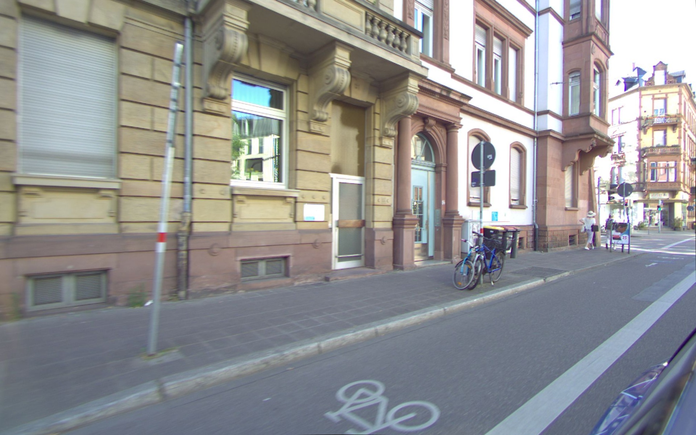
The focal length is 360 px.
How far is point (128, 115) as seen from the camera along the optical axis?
213 inches

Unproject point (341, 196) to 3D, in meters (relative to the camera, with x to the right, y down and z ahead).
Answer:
(-0.05, -0.38, 8.34)

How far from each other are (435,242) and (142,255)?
7.89 metres

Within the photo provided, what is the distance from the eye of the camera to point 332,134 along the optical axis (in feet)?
26.8

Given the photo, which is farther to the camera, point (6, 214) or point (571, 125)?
point (571, 125)

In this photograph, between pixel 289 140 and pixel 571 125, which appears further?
pixel 571 125

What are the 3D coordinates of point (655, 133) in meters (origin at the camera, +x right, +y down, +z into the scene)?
(36.38, -8.95, 41.89)

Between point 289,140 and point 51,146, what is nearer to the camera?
point 51,146

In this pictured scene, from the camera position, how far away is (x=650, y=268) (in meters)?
10.4

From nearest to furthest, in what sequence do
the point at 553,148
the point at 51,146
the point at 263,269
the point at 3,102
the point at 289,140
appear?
the point at 3,102, the point at 51,146, the point at 263,269, the point at 289,140, the point at 553,148

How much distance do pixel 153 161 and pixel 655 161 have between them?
5429 cm

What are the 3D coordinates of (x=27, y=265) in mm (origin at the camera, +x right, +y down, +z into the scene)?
(-4090, 656, 4659)

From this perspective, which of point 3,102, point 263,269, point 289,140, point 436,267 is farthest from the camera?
point 436,267

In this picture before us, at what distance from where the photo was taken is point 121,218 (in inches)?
212

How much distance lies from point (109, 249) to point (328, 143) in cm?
439

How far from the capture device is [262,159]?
853 cm

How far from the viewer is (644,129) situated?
139 feet

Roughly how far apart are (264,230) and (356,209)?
272cm

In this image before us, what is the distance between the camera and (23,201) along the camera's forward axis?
184 inches

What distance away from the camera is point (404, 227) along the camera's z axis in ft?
29.9

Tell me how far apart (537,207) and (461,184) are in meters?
5.68

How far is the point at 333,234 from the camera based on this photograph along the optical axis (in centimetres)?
776

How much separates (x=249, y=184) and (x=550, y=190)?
13.0 metres
